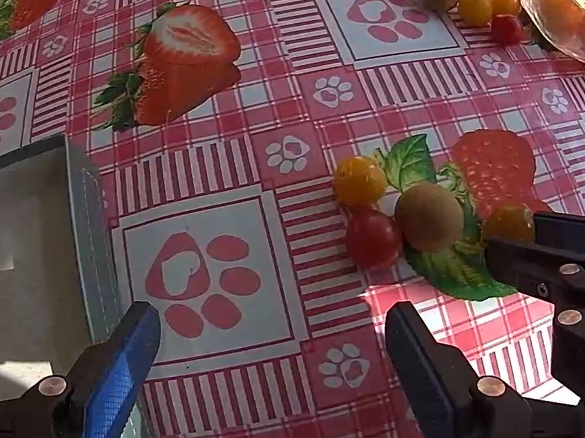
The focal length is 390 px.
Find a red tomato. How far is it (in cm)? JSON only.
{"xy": [372, 233], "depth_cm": 14.3}
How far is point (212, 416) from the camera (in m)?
0.140
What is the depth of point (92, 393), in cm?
7.2
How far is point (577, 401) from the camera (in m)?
0.125
